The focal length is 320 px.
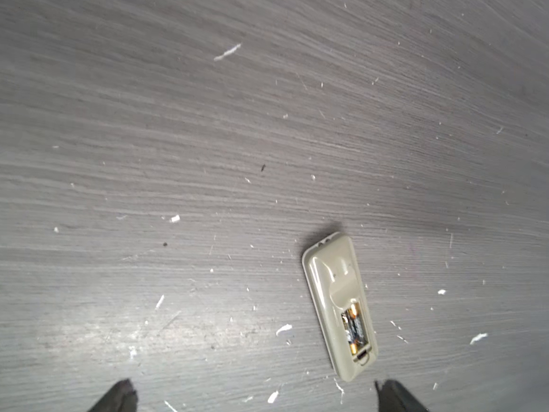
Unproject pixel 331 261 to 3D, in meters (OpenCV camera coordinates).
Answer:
(0.048, 0.044, 0.270)

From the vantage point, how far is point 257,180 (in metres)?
0.251

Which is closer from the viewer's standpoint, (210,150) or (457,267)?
(210,150)

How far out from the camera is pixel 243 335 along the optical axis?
26.0cm

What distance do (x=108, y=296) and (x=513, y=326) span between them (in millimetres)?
533

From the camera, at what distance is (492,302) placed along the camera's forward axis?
1.437 feet

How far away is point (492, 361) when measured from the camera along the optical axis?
455 mm

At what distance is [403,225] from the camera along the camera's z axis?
33.8 cm

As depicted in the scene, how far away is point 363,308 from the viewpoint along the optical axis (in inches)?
11.80

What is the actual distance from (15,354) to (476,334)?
491 millimetres

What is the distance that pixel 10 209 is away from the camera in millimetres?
176

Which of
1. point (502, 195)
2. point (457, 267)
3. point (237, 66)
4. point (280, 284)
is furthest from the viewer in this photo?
point (502, 195)

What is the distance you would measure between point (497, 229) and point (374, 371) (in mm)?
235

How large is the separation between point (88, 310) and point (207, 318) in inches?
3.30

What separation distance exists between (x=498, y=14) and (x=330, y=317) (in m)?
0.357

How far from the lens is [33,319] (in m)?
0.186

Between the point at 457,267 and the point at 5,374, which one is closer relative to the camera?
the point at 5,374

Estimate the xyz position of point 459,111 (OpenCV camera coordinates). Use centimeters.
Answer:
(19.5, -9.3, 35.9)

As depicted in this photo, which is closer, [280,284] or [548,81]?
[280,284]

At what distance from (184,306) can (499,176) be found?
0.398 metres

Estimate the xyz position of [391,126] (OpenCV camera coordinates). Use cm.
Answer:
(11.0, -7.0, 31.3)

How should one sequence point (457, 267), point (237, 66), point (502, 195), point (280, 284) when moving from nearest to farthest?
point (237, 66)
point (280, 284)
point (457, 267)
point (502, 195)

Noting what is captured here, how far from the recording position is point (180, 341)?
23.4cm
